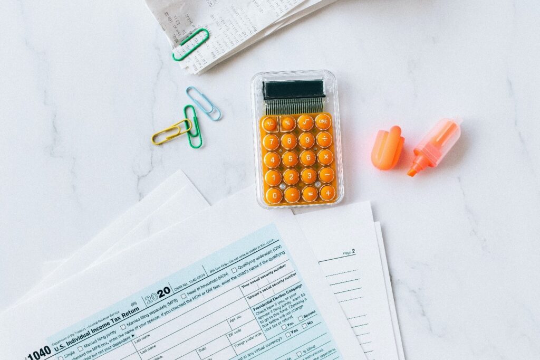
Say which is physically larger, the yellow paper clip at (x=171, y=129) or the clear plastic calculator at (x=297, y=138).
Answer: clear plastic calculator
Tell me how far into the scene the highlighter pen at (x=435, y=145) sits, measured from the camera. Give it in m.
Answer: 0.466
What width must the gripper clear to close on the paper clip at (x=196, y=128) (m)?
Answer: 0.008
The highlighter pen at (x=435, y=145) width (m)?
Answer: 0.018
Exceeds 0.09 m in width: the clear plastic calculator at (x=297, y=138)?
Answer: no
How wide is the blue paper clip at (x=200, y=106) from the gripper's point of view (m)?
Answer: 0.009
